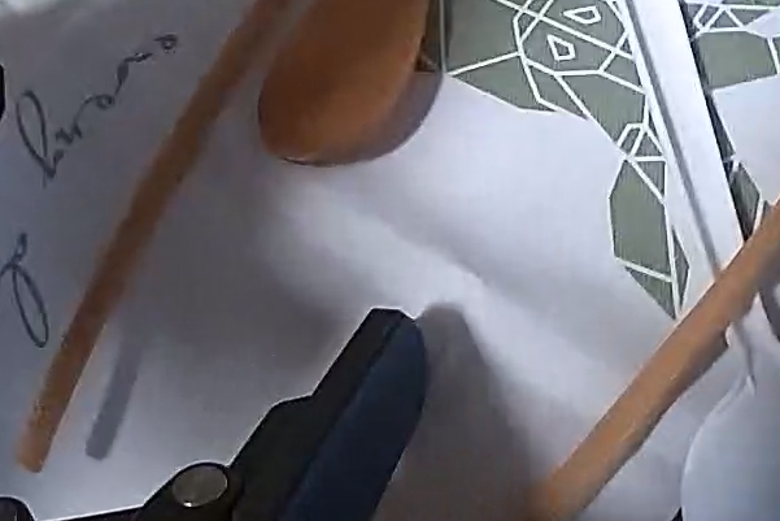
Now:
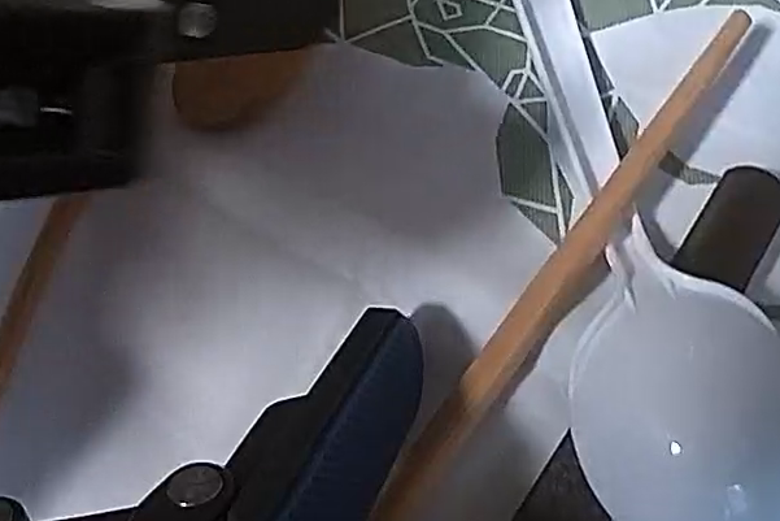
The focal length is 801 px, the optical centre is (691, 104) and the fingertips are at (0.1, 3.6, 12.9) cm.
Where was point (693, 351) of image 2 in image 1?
out of view
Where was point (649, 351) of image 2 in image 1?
[762, 434]
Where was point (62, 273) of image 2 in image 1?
[133, 296]
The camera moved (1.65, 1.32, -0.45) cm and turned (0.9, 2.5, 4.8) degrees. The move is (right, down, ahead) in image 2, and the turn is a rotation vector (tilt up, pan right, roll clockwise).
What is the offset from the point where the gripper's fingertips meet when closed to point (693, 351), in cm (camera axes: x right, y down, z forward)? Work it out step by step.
In image 1: out of view, so can't triangulate
Depth by eye: about 11.2 cm
Right of the camera = (x - centre x) * depth / focal length = (693 - 691) * 11.2 / 801 = 0.0 cm
Down from the camera = (y - centre y) * depth / focal length = (351 - 104) * 11.2 / 801 = 3.5 cm
Offset = (right, down, depth) - fingertips = (0.0, 3.5, 11.2) - (0.1, 3.6, 12.9) = (-0.1, -0.1, -1.7) cm
Is that point where the fingertips would close? yes
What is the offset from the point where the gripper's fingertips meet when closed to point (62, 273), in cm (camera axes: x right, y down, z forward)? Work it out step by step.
In image 1: (133, 296)
Lens distortion: noticeable, but triangulation still works here
Without the rotation = (133, 296) rotated by (-0.9, -2.5, -4.8) degrees = (96, 365)
Parallax in y = 365 - 273 = 92 px
Pixels from centre = 365 - 104 = 261 px
Depth = (focal length * move down - pixels from centre * move ahead) / parallax = (801 * 1.32 - 261 * (-0.45)) / 92 = (1057.32 - (-117.45)) / 92 = 1174.77 / 92 = 12.8 cm
Right of the camera: about -13.3 cm
Down from the camera: about 3.6 cm
Offset = (right, down, depth) - fingertips = (-13.3, 3.6, 12.8) - (0.1, 3.6, 12.9) = (-13.4, 0.0, -0.1) cm
Is that point where the fingertips would close? no
